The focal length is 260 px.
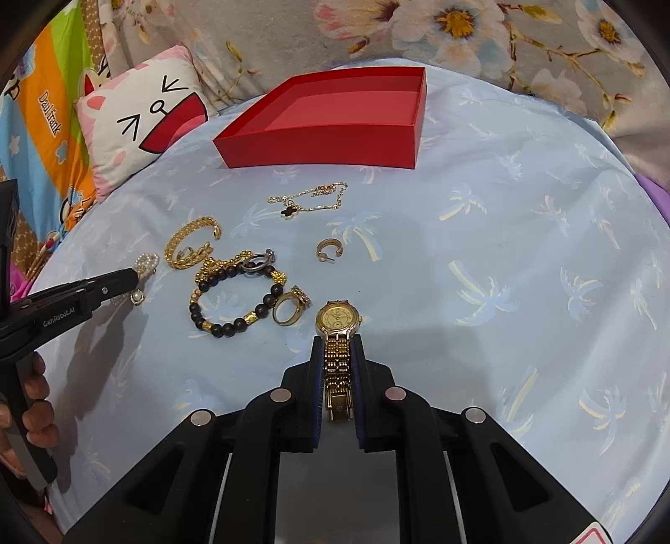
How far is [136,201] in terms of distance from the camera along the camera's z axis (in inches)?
12.55

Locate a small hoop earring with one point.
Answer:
(329, 250)

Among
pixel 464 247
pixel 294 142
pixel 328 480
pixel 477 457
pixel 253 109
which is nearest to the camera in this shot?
pixel 477 457

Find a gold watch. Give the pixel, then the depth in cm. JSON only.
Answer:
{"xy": [337, 319], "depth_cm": 13.5}

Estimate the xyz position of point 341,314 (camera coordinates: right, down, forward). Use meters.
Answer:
(0.002, 0.017, 0.137)

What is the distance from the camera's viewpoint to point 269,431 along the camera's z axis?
0.057 metres

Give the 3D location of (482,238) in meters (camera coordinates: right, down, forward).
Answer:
(0.104, -0.031, 0.162)

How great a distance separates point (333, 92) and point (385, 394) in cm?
48.4

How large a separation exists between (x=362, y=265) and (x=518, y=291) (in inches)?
4.03

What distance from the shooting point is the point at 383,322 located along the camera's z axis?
0.136 meters

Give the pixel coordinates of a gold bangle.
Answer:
(190, 245)

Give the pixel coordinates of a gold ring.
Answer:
[289, 312]

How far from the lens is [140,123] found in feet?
1.238

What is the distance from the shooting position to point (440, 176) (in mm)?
214

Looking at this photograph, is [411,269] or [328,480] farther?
[411,269]

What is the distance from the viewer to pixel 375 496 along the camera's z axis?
3.26 inches

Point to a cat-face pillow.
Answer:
(142, 116)

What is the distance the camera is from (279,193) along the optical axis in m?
0.234

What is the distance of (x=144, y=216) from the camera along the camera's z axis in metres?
0.273

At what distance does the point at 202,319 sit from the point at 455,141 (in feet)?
1.018

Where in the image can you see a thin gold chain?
[310,198]

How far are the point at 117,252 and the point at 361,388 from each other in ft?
1.089

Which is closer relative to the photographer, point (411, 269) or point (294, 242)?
point (411, 269)
